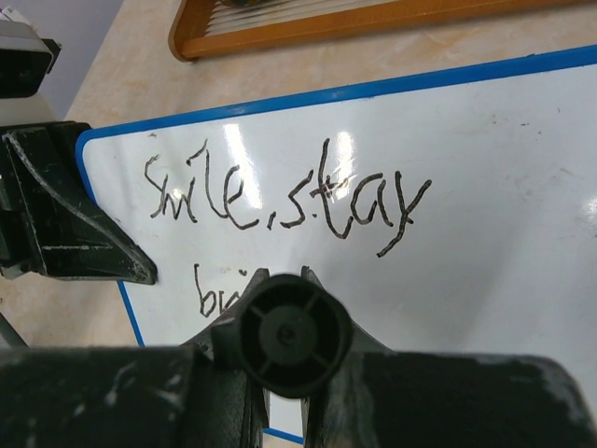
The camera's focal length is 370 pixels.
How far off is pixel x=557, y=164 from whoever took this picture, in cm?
Close to 12.4 centimeters.
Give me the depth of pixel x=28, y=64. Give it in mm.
About 226 millimeters from the camera.
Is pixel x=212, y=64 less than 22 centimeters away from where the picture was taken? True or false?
False
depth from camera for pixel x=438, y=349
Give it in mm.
171 millimeters or so.
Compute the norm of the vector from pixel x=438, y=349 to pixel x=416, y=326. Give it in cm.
About 1.5 centimeters apart.
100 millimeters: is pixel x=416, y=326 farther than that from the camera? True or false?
True
